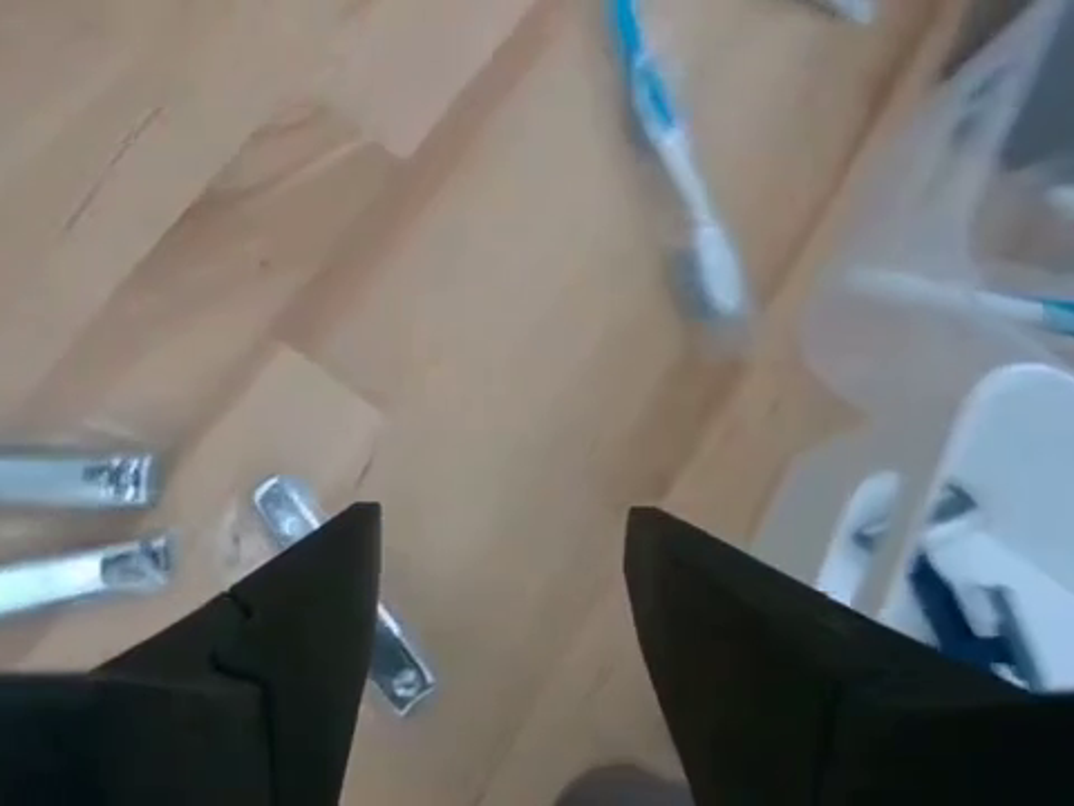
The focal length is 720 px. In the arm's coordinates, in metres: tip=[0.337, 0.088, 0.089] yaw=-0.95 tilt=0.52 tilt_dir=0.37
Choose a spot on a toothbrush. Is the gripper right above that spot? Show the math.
Toothbrush: at (712, 272)
Going straight down, the gripper lands at: (436, 515)
Offset right in the picture ≈ 0.091 m
Offset up in the picture ≈ 0.080 m
Picture right, in the arm's axes = (cos(yaw), sin(yaw)) = (cos(-0.95), sin(-0.95)) = (0.582, -0.813)
Picture up, in the arm's axes = (-sin(yaw), cos(yaw)) = (0.813, 0.582)
Move = offset right × picture right + offset up × picture up = 0.091 × (0.582, -0.813) + 0.080 × (0.813, 0.582) = (0.118, -0.027) m
New position = tip + move = (0.337, 0.088) + (0.118, -0.027) = (0.455, 0.061) m
Length of the move = √(0.118² + (-0.027)²) = 0.121 m
Lined up (within 0.02 m)? 0.121 ≥ 0.02, so no
